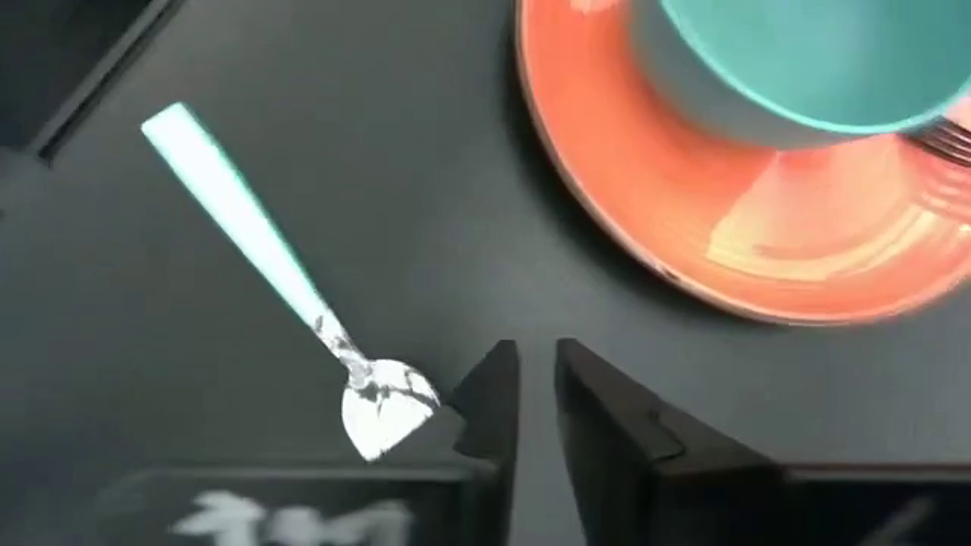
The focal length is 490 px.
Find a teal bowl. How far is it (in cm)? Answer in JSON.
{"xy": [786, 73], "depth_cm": 22.5}
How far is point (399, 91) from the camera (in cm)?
23.5
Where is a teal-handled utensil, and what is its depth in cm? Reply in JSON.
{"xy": [389, 404], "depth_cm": 20.9}
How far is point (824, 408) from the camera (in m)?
0.24
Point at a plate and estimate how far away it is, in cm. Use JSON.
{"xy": [807, 235], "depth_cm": 22.5}
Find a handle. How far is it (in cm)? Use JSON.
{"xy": [187, 146], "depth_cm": 21.7}
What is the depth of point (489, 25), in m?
0.24
